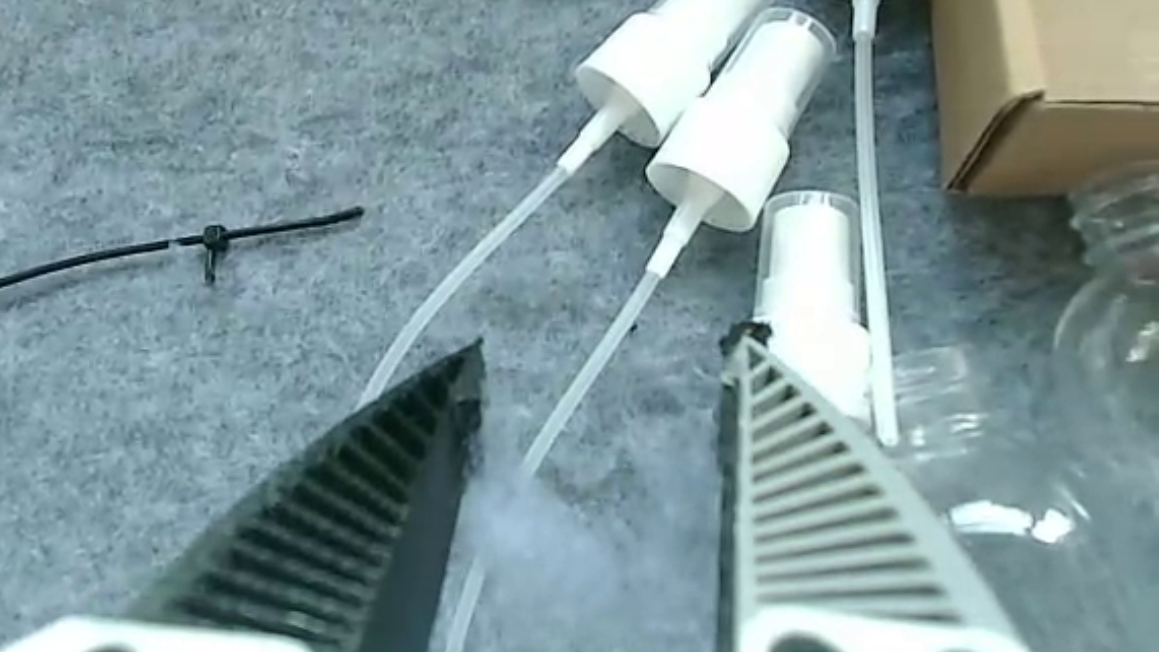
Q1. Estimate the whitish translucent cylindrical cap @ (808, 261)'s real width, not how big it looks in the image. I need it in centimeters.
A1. 1.7 cm

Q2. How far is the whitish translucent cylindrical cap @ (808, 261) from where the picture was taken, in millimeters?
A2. 165 mm

